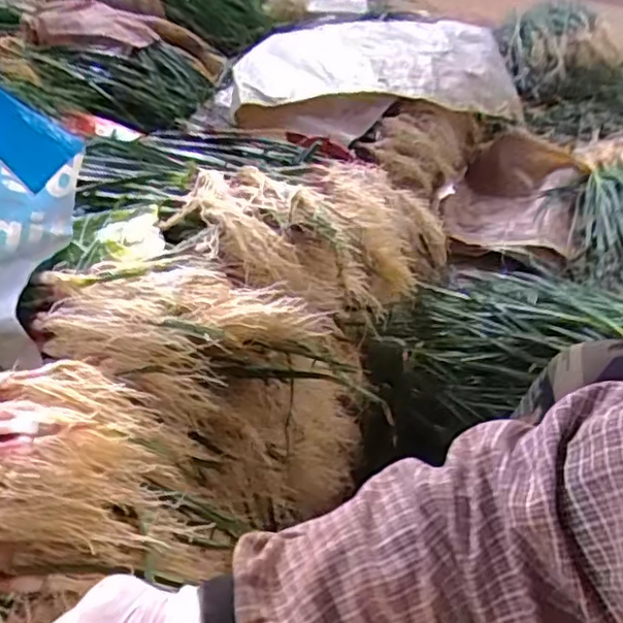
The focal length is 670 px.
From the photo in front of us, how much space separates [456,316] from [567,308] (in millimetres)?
173

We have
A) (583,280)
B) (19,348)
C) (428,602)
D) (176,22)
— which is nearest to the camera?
(428,602)

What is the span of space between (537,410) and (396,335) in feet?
1.602

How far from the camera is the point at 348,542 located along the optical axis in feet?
1.234

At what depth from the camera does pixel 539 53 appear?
2.099m

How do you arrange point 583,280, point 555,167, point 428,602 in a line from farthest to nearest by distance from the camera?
point 555,167 > point 583,280 > point 428,602

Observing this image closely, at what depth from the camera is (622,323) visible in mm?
983

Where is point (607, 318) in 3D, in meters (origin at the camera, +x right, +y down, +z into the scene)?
(0.447, 0.010, 1.012)

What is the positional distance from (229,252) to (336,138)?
0.935 meters

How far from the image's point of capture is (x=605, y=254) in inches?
58.13

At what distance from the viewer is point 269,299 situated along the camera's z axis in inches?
26.18

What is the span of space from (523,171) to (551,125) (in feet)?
1.271

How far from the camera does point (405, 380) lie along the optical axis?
104.3cm

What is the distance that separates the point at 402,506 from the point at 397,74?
1.461 metres

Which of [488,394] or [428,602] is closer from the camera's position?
[428,602]

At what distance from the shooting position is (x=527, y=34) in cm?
213.4

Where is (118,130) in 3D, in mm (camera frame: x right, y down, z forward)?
(-476, -446, 1634)

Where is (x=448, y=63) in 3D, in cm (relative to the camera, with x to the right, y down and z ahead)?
(33.4, -60.7, 163.4)

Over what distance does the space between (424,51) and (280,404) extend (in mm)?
1221

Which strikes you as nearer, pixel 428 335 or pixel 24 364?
pixel 24 364

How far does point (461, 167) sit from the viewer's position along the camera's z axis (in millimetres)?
1716

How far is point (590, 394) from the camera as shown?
0.366 metres

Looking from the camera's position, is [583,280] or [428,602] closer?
[428,602]
